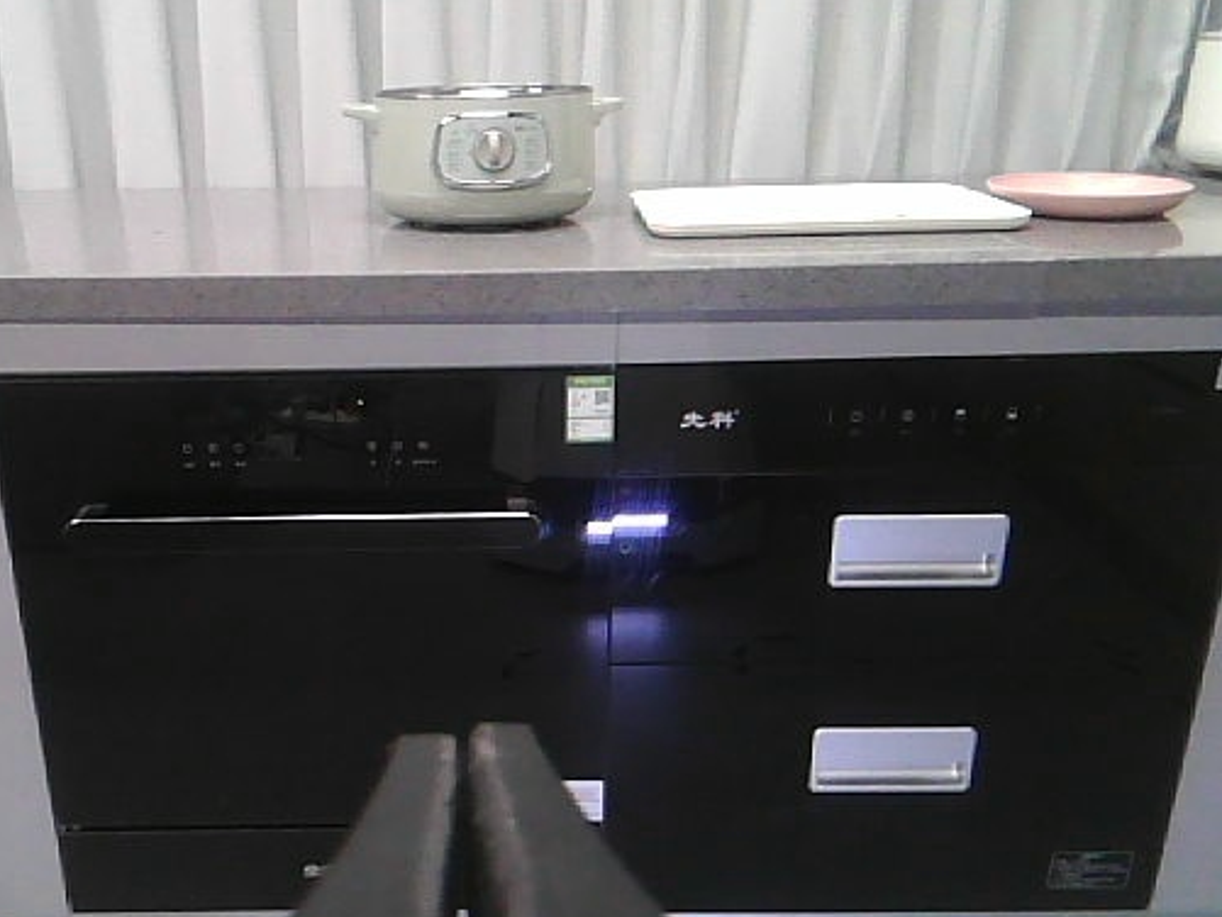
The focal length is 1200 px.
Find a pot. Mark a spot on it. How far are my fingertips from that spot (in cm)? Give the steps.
Where the fingertips would meet: at (456, 808), depth ~ 12.0 cm
Pot: at (474, 154), depth ~ 121.5 cm
Forward = object depth - fingertip depth = 121.5 - 12.0 = 109.5 cm
Right of the fingertips ~ 2.0 cm
Down from the fingertips ~ -38.6 cm
Distance = sqrt(forward**2 + right**2 + down**2) = sqrt(109.5**2 + 2.0**2 + (-38.6)**2) = 116.1 cm
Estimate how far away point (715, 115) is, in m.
1.64
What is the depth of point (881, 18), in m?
1.58
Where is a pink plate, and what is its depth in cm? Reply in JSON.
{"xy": [1103, 203], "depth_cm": 120.8}
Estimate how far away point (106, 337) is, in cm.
110.3
